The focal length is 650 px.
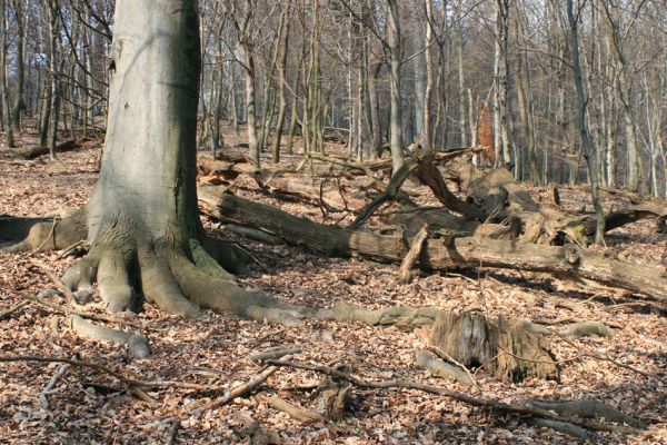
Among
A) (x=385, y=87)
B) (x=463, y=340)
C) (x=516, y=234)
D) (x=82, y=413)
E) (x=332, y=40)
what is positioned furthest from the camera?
(x=385, y=87)

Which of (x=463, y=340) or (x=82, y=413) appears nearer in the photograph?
(x=82, y=413)

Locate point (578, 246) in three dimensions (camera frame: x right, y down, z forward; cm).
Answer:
(298, 29, 789)

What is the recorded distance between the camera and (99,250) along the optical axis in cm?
625

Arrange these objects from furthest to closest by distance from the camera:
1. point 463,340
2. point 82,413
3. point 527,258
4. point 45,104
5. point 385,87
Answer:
point 385,87 → point 45,104 → point 527,258 → point 463,340 → point 82,413

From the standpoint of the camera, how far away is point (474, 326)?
5.54 m

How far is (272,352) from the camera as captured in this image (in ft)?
16.4

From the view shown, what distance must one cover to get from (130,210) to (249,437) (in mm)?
3238

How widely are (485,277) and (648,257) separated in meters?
3.39

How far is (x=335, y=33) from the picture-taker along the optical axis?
27766mm

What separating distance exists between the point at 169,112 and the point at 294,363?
3152mm

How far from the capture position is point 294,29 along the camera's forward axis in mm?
30828

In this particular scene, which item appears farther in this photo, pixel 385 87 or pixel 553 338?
pixel 385 87

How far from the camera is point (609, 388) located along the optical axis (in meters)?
5.31

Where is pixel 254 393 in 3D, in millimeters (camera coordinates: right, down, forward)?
(-527, 1130, 4293)

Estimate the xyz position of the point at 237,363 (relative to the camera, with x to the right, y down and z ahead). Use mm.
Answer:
(-718, 1050, 4840)

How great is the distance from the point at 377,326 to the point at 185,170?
249 cm

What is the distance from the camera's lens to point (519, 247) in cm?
796

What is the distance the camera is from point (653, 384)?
544 cm

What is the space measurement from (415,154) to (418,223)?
1178mm

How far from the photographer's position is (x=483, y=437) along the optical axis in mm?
4148

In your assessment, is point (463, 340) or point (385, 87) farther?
point (385, 87)

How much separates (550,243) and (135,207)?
567 centimetres
